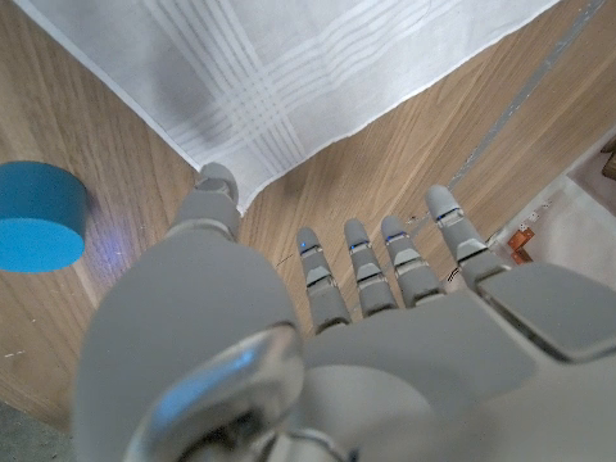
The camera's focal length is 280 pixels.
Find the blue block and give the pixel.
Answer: (30, 214)
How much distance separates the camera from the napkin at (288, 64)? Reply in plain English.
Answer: About 17.0 cm from the camera.
